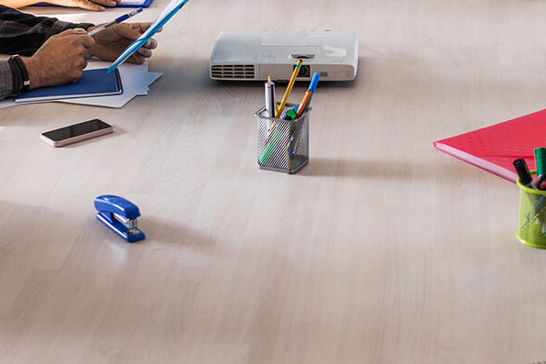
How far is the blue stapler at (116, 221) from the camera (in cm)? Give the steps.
Edges: (94, 200), (145, 237)
Physical size ≈ 8.6 cm
Size in pixels = √((145 − 94)² + (237 − 200)²) = 63 px
Focal length ≈ 1270 px
Depth = focal length × physical size / size in pixels = 1270 × 8.6 / 63 = 173.4 cm
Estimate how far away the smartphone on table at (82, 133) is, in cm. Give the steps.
Edges: (45, 142), (110, 124)
Physical size ≈ 11.2 cm
Size in pixels = √((110 − 45)² + (142 − 124)²) = 67 px
Depth = focal length × physical size / size in pixels = 1270 × 11.2 / 67 = 212.3 cm
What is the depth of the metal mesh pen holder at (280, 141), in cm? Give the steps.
Edges: (309, 110), (260, 168)
Physical size ≈ 11.7 cm
Size in pixels = √((309 − 260)² + (168 − 110)²) = 76 px
Depth = focal length × physical size / size in pixels = 1270 × 11.7 / 76 = 195.5 cm
